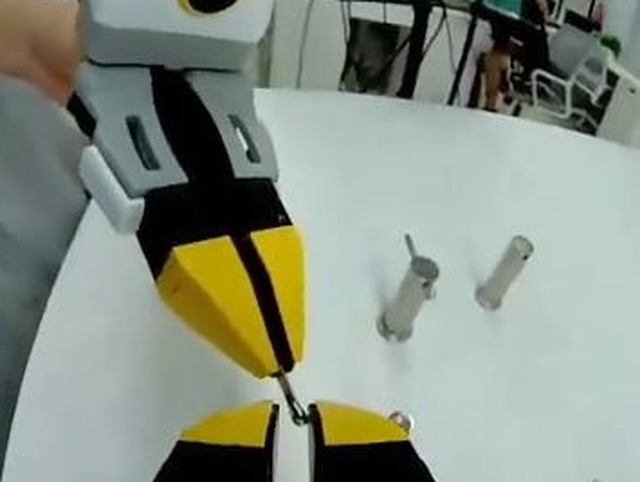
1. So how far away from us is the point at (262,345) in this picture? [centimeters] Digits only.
10.9
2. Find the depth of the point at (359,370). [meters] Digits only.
0.235
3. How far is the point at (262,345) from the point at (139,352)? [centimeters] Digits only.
15.0
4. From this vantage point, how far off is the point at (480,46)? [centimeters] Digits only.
183.8
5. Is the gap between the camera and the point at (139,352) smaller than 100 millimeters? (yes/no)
No
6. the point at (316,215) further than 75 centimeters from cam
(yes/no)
No
